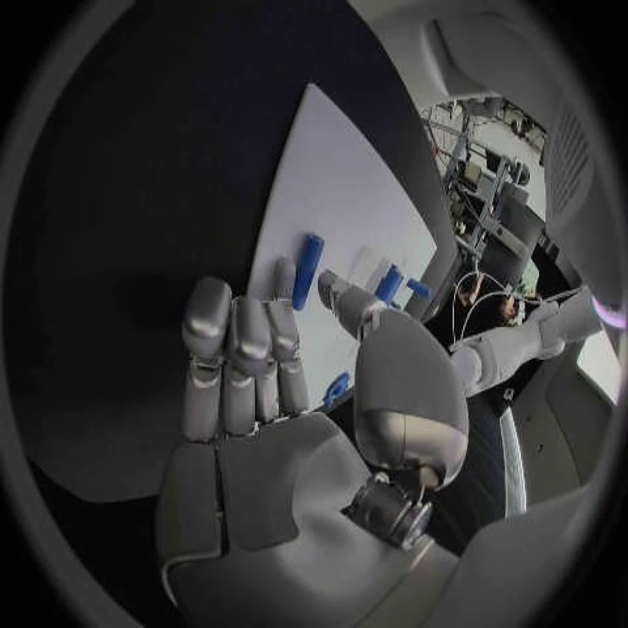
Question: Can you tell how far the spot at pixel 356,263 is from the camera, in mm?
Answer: approx. 182 mm

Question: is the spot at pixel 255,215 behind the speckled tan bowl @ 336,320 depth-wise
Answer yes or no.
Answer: not in the image

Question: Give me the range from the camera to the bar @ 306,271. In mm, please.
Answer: approx. 135 mm

